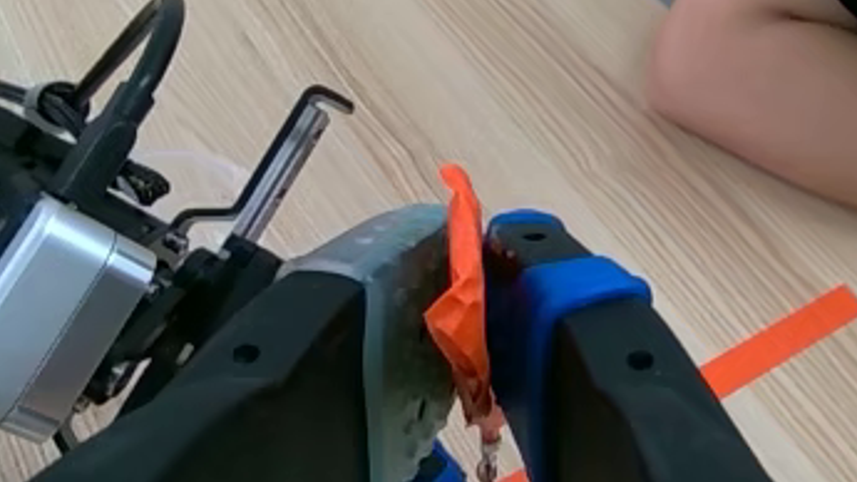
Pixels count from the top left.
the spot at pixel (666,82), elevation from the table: 34 mm
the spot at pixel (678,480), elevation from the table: 340 mm
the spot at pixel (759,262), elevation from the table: 0 mm
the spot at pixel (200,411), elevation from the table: 336 mm
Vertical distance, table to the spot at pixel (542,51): 0 mm
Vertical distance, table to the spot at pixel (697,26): 72 mm
